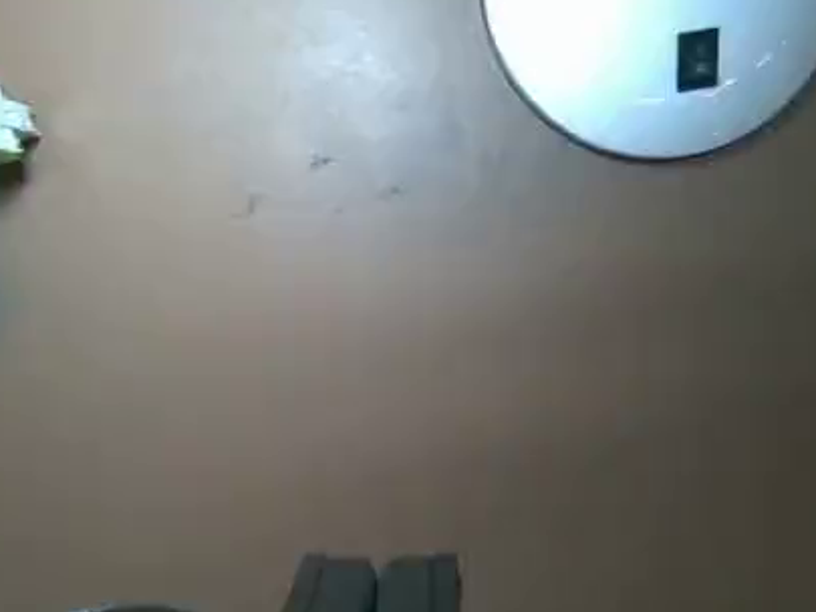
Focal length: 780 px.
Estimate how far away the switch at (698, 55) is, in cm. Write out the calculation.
Actual size ≈ 2.2 cm
Edge pixels: (698, 31), (698, 89)
Size in the image = 89 − 31 = 58 px
Depth = focal length × actual size / size in the image = 780 × 2.2 / 58 = 29.6 cm
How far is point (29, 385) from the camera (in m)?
0.33
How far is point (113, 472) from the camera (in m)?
0.34
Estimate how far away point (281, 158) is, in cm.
31.7
